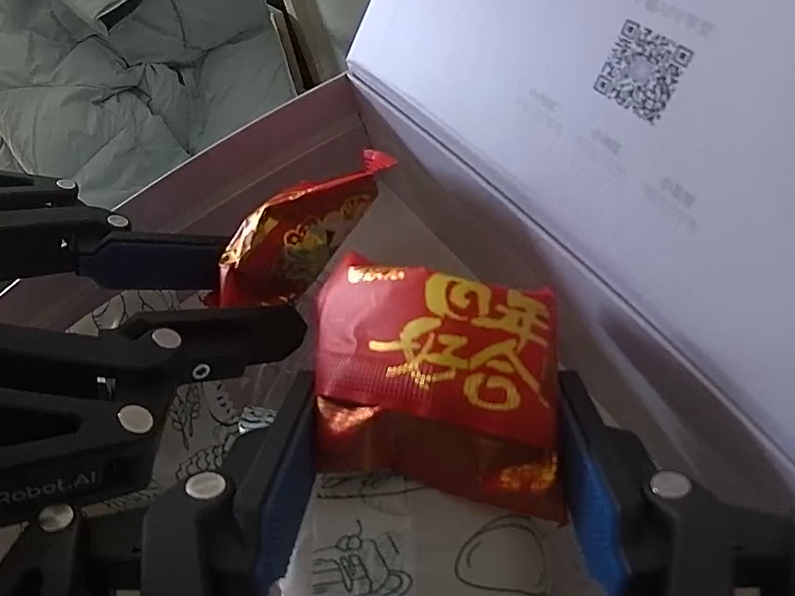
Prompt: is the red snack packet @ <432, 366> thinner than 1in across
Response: No.

